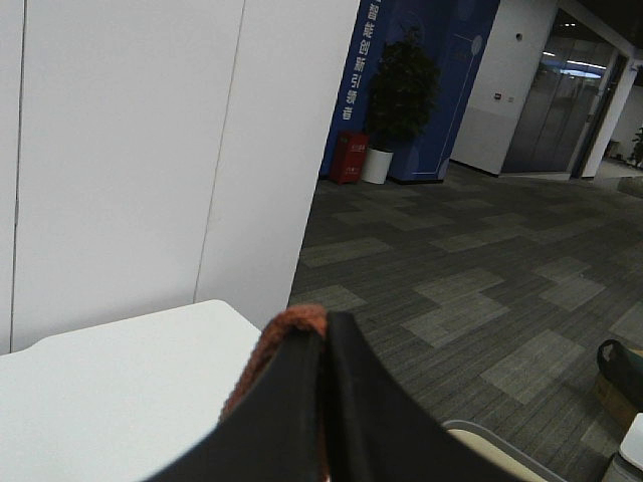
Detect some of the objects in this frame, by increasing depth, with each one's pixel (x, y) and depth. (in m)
dark green bag: [622, 367]; 2.469 m
red fire extinguisher box: [350, 149]; 5.501 m
potted green plant: [403, 90]; 5.564 m
potted green plant: [636, 157]; 8.165 m

